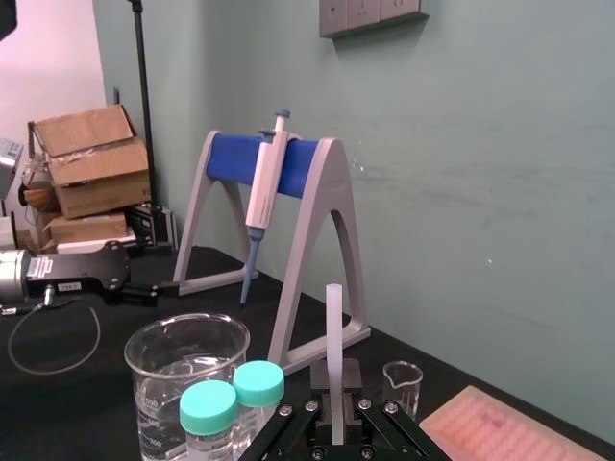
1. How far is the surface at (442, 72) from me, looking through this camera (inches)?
Approximately 26.6 inches.
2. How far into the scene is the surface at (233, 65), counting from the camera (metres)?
1.157 metres from the camera.
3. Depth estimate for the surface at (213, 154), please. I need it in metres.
Looks like 0.599 metres.
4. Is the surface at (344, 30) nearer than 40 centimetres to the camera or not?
No
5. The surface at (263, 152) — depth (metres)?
That's 0.446 metres.
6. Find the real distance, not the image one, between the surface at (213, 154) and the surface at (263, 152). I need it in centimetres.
About 18.4 centimetres apart.
